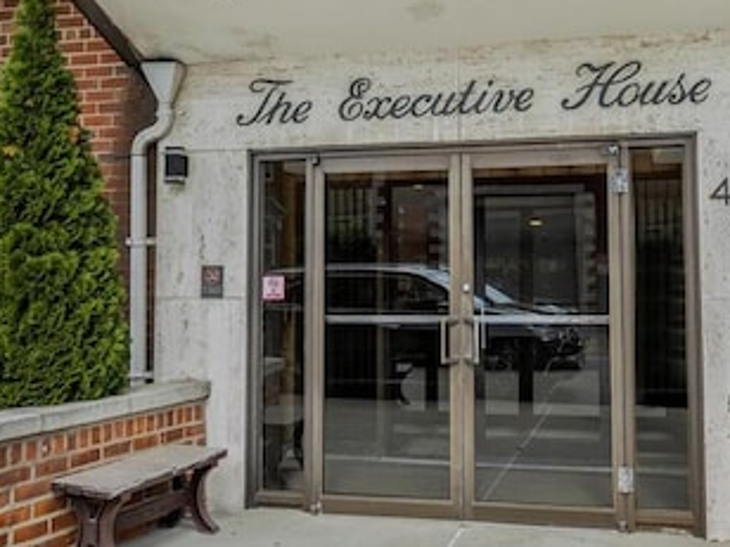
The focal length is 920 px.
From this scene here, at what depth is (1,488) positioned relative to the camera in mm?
4328

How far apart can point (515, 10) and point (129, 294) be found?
9.78 feet

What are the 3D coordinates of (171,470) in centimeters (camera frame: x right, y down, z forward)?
(-96, 98, 478)

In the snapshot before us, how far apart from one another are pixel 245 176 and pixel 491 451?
88.2 inches

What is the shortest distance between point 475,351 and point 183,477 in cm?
179

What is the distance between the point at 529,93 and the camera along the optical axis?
5200 millimetres

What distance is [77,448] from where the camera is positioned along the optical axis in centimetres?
480

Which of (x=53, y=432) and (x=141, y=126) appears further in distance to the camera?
(x=141, y=126)

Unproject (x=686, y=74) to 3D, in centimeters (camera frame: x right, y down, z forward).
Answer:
(179, -111, 495)

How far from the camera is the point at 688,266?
5.05m

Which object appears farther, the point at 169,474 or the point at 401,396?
the point at 401,396

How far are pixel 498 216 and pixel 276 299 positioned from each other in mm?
1485

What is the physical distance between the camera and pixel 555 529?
16.9 feet

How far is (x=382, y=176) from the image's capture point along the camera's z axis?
5596mm

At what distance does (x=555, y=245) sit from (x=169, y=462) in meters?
2.42

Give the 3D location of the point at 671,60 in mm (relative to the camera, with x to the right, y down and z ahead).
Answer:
(1722, -1196, 4971)

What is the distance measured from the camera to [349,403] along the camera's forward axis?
223 inches

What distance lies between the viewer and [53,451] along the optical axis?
183 inches

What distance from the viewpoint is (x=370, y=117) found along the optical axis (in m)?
5.50

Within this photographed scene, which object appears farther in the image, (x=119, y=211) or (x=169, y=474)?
(x=119, y=211)

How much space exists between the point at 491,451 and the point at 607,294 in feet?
3.75
